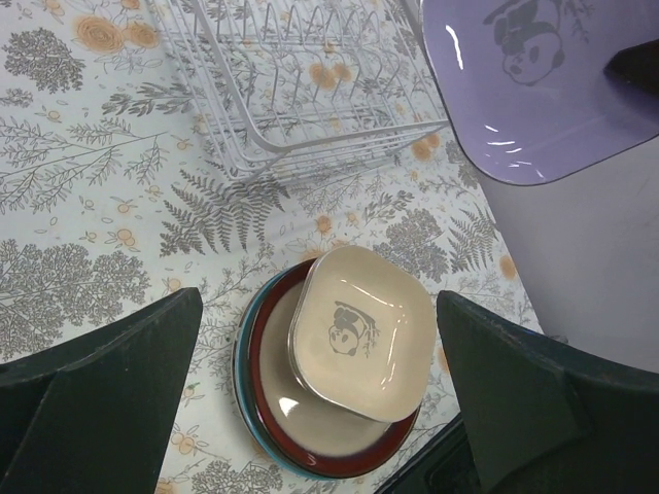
Figure out the distance from the fingertips to the cream rounded-square dish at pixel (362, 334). Measure in centimetres.

about 25.9 cm

State whether the flowery cloth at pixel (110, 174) appears left or right of the gripper.

left

Is the rack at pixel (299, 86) leftwards compared to the claw?

yes

